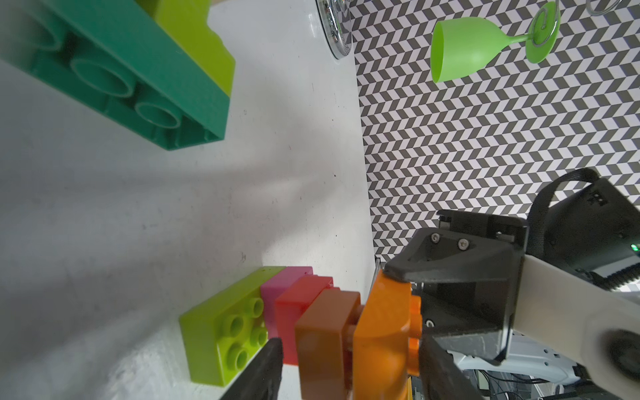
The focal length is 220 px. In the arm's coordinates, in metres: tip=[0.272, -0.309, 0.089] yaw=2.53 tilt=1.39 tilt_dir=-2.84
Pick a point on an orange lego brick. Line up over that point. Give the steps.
Orange lego brick: pixel (387, 334)
Where the gripper would land: (243, 339)
Offset right in the picture ≈ -0.012 m, after correcting for the viewing angle (in raw pixels, the point is right of the landing spot)
Offset up in the picture ≈ 0.004 m
Picture right, in the arm's axes = (cos(yaw), sin(yaw)) = (cos(2.53), sin(2.53)) = (-0.819, 0.574)
Picture up, in the arm's axes = (-sin(yaw), cos(yaw)) = (-0.574, -0.819)
Move = offset right × picture right + offset up × picture up = -0.012 × (-0.819, 0.574) + 0.004 × (-0.574, -0.819) = (0.008, -0.010) m
Goal = tip + move = (0.272, -0.309) + (0.008, -0.010) = (0.280, -0.319) m
Length of the move = √(0.008² + (-0.010)²) = 0.013 m
Already lined up (within 0.02 m)? 0.013 < 0.02, so yes
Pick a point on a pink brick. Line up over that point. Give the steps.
Pink brick: pixel (278, 284)
Where the gripper would land: (243, 339)
Offset right in the picture ≈ 0.013 m
Offset up in the picture ≈ 0.025 m
Picture right, in the arm's axes = (cos(yaw), sin(yaw)) = (cos(2.53), sin(2.53)) = (-0.819, 0.574)
Picture up, in the arm's axes = (-sin(yaw), cos(yaw)) = (-0.574, -0.819)
Move = offset right × picture right + offset up × picture up = 0.013 × (-0.819, 0.574) + 0.025 × (-0.574, -0.819) = (-0.025, -0.013) m
Goal = tip + move = (0.272, -0.309) + (-0.025, -0.013) = (0.247, -0.322) m
Length of the move = √((-0.025)² + (-0.013)²) = 0.028 m
Already lined up (within 0.02 m)? 0.028 ≥ 0.02, so no
